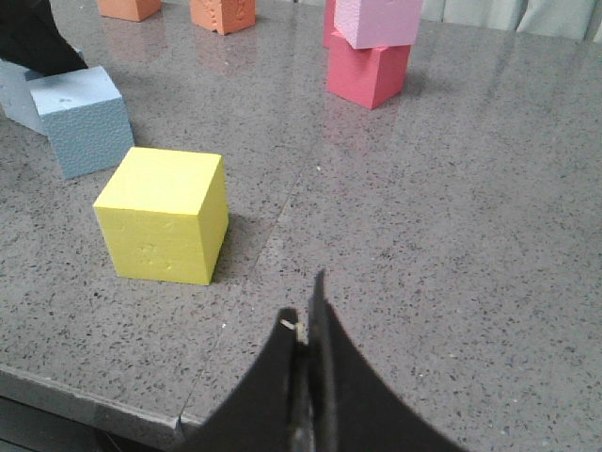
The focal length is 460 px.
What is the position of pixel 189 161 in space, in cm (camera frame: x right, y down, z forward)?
(-6.9, -3.4, 29.6)

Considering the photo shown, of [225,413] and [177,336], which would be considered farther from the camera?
[177,336]

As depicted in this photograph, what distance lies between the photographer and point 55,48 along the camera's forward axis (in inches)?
15.04

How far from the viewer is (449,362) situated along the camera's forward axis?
0.266m

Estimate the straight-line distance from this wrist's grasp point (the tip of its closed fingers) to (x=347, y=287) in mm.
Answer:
189

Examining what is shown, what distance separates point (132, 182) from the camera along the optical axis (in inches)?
10.98

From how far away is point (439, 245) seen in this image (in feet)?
1.097

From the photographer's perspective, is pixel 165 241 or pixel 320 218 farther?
pixel 320 218

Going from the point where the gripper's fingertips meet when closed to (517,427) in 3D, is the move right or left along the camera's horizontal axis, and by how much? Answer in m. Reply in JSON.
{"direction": "right", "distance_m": 0.109}

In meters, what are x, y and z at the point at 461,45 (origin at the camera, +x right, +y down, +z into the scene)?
(0.214, -0.222, 0.611)

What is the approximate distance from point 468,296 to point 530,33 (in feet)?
1.678

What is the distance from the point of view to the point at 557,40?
2.092 feet

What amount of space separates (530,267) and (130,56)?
48.0cm

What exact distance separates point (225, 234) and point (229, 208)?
28mm

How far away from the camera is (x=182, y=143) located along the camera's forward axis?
1.380 feet

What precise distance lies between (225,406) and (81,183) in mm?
346

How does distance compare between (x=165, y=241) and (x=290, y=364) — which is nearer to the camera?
(x=290, y=364)

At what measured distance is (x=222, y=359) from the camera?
0.860ft

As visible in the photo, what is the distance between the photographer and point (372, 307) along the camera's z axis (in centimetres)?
29.2

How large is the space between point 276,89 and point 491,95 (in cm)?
23.5

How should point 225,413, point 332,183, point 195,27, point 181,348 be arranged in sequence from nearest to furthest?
point 225,413
point 181,348
point 332,183
point 195,27

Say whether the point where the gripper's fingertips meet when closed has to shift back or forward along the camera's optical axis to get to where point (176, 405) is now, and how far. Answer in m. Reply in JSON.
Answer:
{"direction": "forward", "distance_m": 0.126}

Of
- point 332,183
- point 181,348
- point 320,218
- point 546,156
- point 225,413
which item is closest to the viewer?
point 225,413

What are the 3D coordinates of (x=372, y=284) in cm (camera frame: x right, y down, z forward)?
(4.9, 4.6, 30.6)

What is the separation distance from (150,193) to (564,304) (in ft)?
0.877

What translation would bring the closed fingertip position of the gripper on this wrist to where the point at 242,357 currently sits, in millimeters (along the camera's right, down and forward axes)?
(-35, 49, 147)

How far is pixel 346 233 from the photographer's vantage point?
341 mm
